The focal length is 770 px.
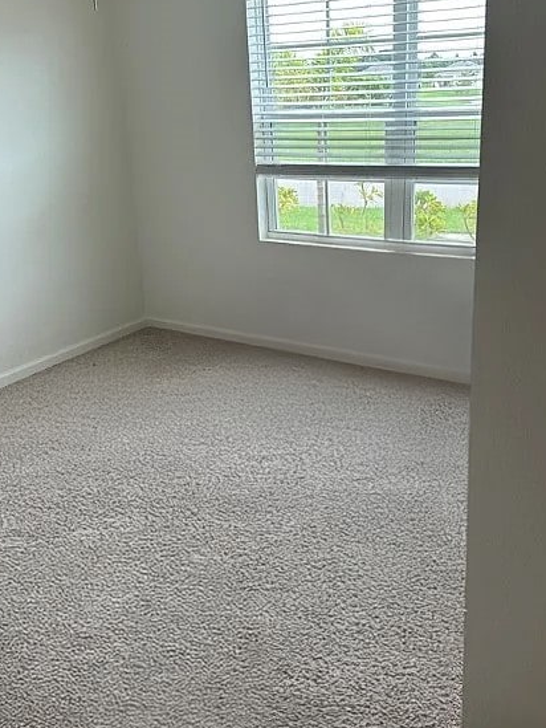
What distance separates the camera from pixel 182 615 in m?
2.26

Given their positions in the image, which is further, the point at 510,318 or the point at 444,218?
the point at 444,218

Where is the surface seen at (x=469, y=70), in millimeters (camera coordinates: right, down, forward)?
(871, -1296, 3306)

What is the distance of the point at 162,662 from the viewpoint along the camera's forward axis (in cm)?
210

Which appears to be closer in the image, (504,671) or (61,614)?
(504,671)

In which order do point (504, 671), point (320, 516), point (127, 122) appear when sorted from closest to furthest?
point (504, 671) < point (320, 516) < point (127, 122)

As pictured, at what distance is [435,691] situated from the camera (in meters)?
1.95

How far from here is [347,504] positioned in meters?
2.77

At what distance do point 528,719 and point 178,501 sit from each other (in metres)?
1.56

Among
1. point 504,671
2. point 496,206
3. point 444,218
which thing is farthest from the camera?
point 444,218

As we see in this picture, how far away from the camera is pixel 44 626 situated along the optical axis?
225 centimetres

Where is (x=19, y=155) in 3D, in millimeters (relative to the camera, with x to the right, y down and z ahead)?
(-1270, -1043, 3841)

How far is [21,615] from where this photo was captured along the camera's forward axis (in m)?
2.30

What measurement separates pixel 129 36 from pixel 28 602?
311 cm

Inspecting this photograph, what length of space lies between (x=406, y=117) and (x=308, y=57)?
0.61m

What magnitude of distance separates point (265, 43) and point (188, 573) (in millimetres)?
2662

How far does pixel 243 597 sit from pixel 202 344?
2278mm

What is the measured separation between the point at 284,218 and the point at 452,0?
1.39m

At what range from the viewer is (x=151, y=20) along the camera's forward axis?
13.4 ft

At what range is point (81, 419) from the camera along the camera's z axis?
11.6 ft

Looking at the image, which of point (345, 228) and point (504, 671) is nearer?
point (504, 671)

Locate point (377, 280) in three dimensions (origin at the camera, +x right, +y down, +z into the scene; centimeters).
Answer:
(53, -43, 387)

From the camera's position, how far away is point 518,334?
1.29 m
